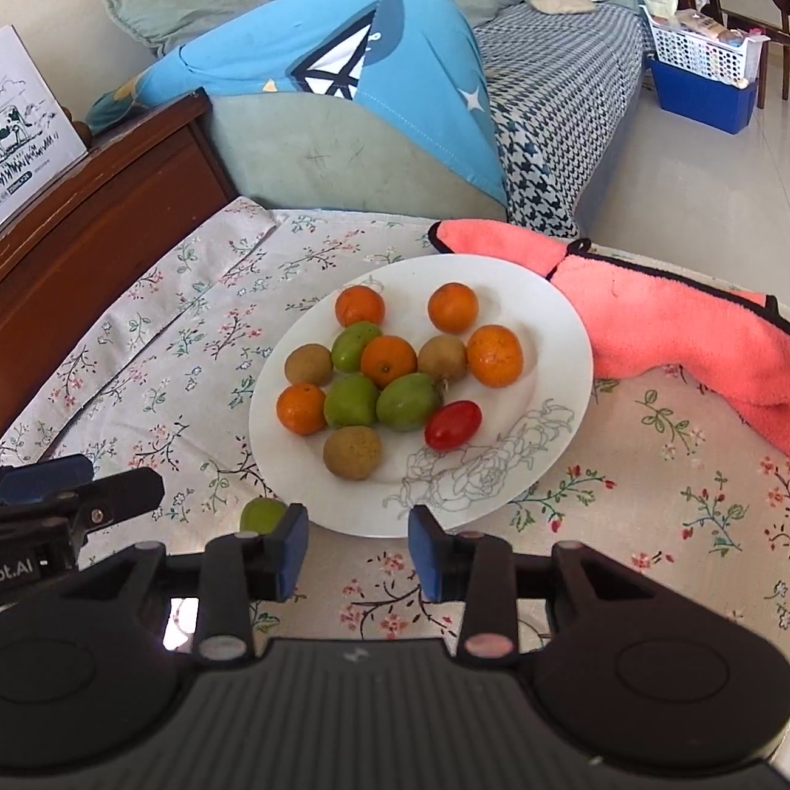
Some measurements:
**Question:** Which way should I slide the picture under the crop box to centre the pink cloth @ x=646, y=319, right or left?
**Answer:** left

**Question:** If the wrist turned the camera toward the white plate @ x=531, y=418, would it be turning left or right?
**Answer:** right

